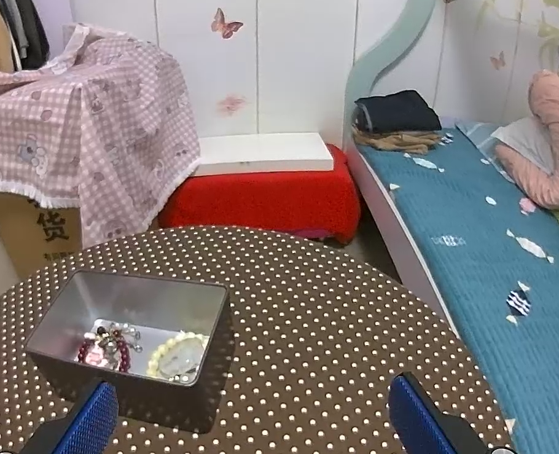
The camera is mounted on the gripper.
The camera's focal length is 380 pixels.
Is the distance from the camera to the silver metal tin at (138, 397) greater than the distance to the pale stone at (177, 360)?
no

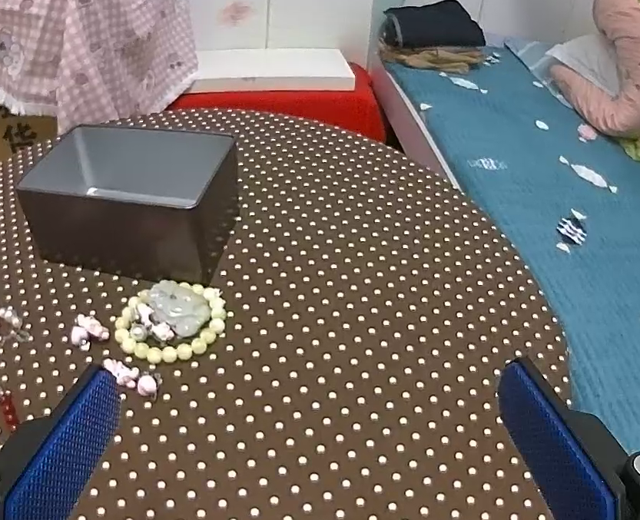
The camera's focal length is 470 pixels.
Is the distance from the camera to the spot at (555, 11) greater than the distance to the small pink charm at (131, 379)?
yes

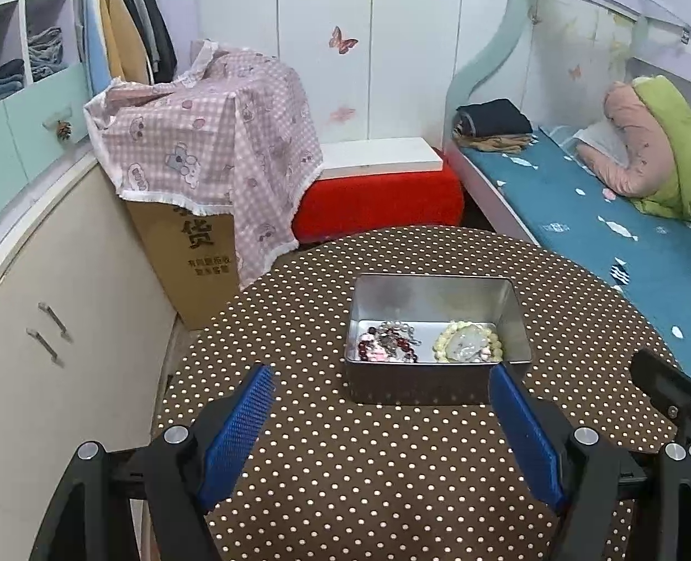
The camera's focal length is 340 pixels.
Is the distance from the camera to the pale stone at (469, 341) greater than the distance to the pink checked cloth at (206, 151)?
no

